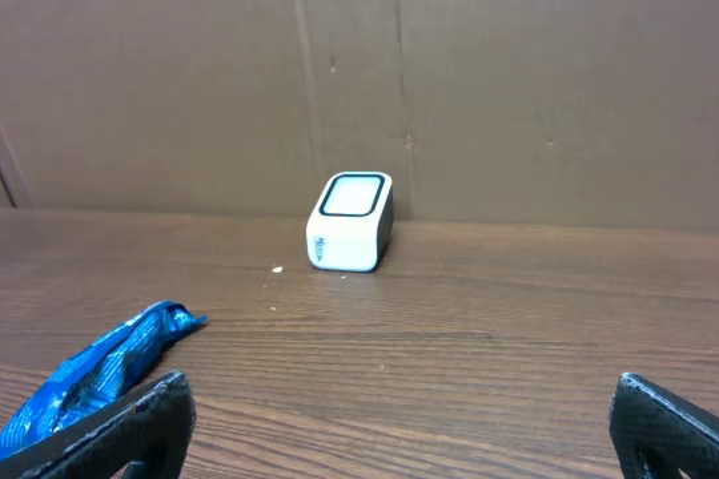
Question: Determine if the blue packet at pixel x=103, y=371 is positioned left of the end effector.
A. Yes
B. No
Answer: A

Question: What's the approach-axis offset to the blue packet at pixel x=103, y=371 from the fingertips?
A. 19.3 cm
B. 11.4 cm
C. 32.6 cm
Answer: A

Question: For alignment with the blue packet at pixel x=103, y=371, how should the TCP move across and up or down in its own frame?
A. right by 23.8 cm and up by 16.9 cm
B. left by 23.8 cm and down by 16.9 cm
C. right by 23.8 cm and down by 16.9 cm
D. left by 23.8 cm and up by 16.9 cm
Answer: B

